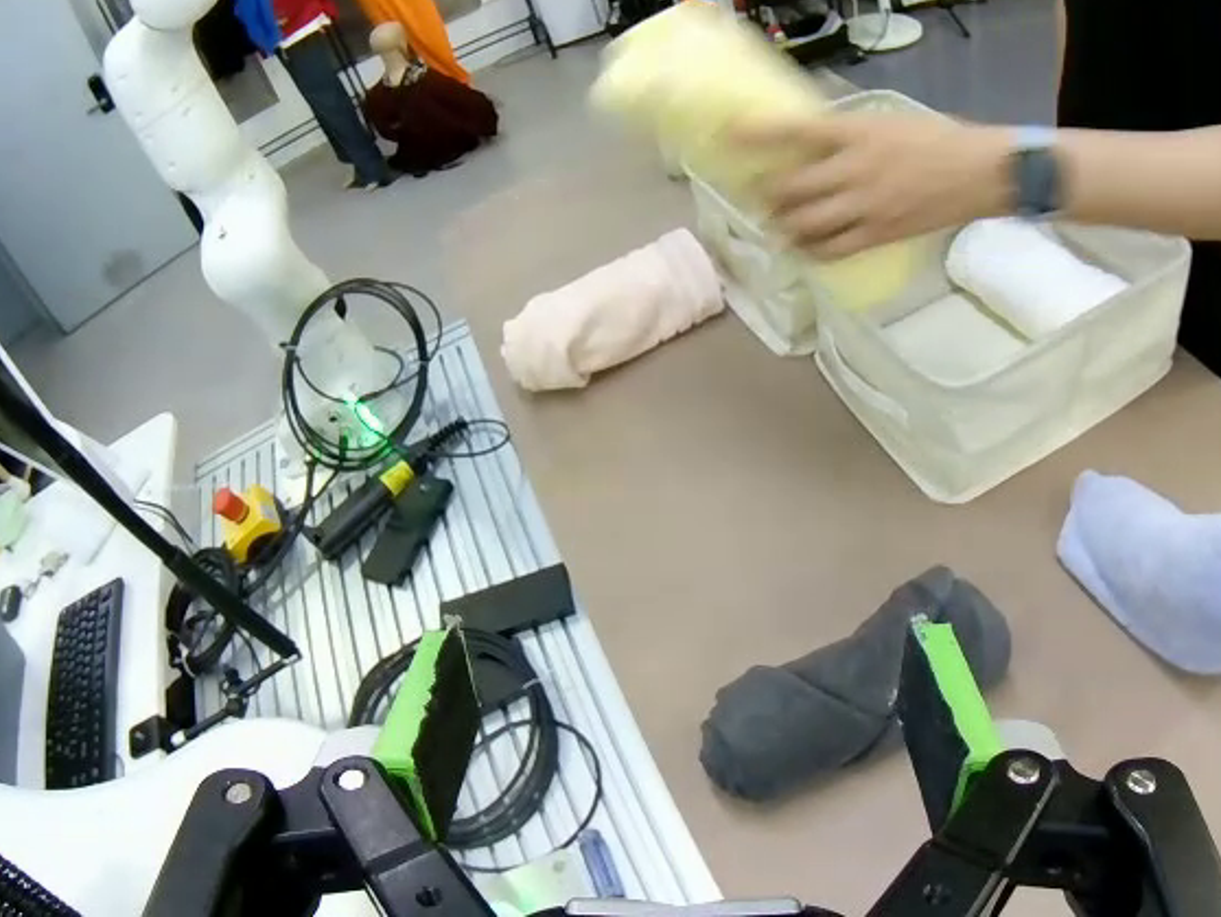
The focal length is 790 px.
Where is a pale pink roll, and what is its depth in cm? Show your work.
Position in the image: (613, 307)
Endpoints: (506, 368), (713, 264)
Size in the image = √((713 − 506)² + (368 − 264)²) = 232 px
True size ≈ 23.5 cm
Depth = focal length × true size / size in the image = 790 × 23.5 / 232 = 80.0 cm
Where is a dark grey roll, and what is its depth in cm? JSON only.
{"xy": [852, 681], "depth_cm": 46.1}
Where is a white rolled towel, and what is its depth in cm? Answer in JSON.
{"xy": [1031, 272], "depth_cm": 68.3}
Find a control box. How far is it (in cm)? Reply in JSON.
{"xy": [368, 502], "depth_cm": 93.1}
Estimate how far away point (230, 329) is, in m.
2.891
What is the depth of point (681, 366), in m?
0.795
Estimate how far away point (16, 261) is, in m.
3.142
